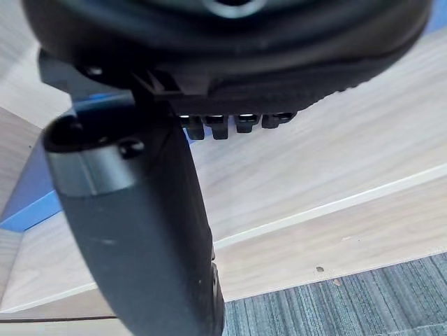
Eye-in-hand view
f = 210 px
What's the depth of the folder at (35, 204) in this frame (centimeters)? 27.2 cm.
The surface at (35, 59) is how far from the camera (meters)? 0.336 m.
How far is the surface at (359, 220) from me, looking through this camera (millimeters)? 455 mm.
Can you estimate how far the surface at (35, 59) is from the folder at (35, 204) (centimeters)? 24.2 cm.
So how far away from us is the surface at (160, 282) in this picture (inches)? 2.3 in.
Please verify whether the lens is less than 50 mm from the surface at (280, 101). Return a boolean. False
